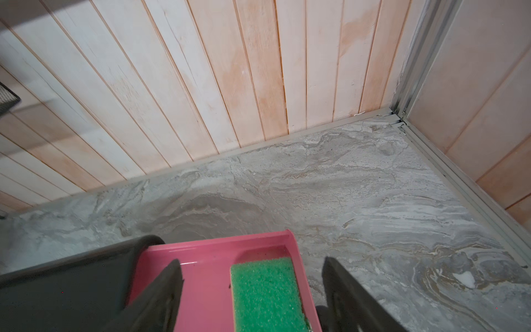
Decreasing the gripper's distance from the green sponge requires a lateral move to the right.
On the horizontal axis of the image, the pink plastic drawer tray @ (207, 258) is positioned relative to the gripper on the left.
